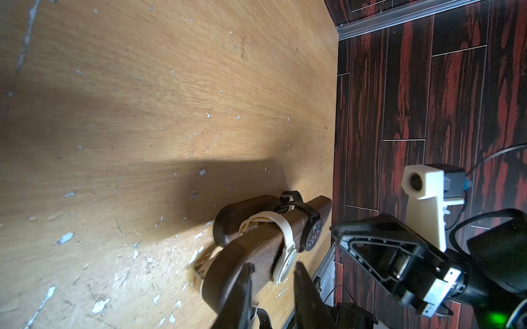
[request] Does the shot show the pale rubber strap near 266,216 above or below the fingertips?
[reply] above
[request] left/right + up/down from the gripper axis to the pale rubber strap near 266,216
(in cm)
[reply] 0.3 left, 3.1 down
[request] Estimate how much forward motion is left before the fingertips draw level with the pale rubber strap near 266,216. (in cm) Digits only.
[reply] 7.4
